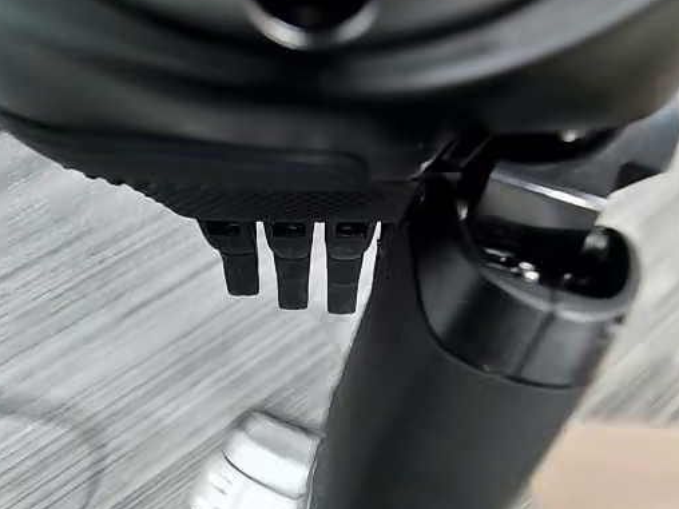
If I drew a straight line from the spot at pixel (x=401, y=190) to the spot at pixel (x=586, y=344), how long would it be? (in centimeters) ~3.9 cm
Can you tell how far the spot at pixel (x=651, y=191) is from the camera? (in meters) Approximately 0.828 m.
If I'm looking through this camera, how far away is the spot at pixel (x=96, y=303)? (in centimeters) 54.9 cm or so.
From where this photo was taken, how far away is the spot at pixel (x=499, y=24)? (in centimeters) Approximately 4.9 cm.
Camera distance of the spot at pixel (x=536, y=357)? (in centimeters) It's roughly 6.2 cm from the lens.
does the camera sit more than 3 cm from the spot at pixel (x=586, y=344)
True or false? True
